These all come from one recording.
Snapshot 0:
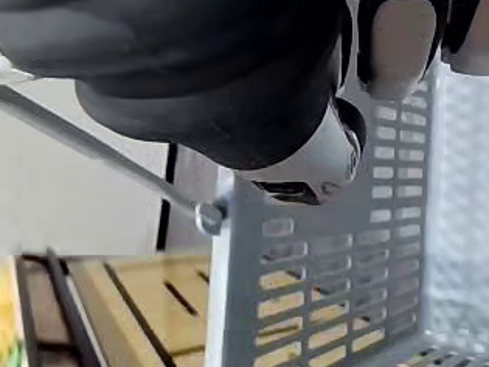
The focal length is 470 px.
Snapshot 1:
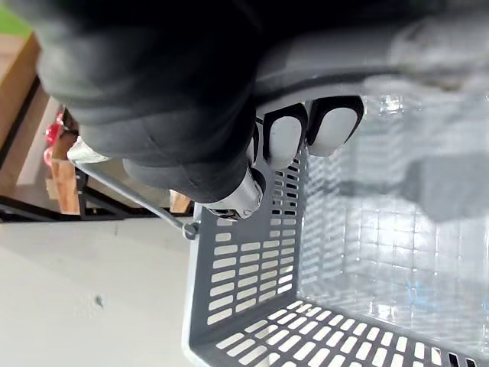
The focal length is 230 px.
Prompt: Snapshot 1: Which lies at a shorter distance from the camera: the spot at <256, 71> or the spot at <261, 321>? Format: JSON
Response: {"result": "spot at <256, 71>"}

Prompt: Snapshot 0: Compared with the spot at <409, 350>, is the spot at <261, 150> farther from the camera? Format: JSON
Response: {"result": false}

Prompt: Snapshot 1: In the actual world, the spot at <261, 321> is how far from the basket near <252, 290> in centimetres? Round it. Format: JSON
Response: {"result_cm": 3}

